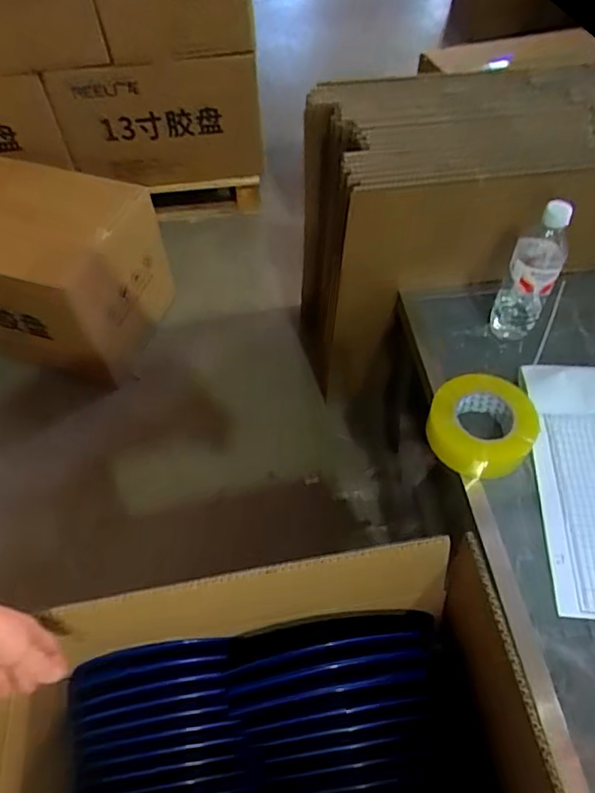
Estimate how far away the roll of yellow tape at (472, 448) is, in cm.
73.9
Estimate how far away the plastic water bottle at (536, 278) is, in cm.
78.9
